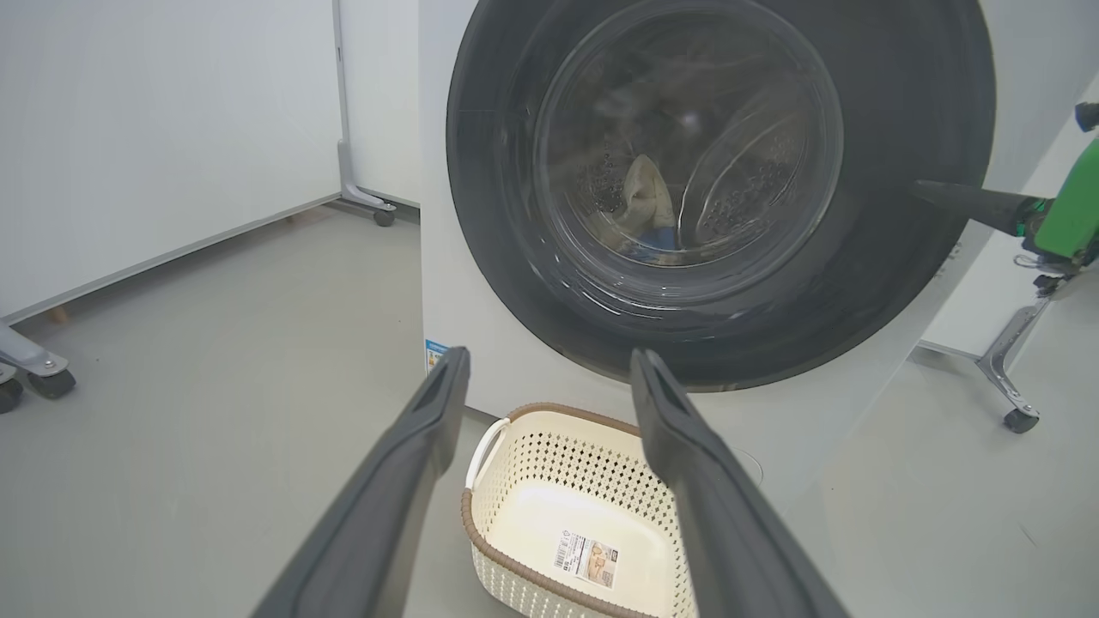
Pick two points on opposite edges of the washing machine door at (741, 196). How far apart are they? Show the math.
True size ≈ 46.3 cm
Edges: (452, 196), (960, 196)
Size in the image = 960 − 452 = 508 px
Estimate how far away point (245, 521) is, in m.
0.53
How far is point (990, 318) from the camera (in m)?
0.96
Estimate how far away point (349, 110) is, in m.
1.33
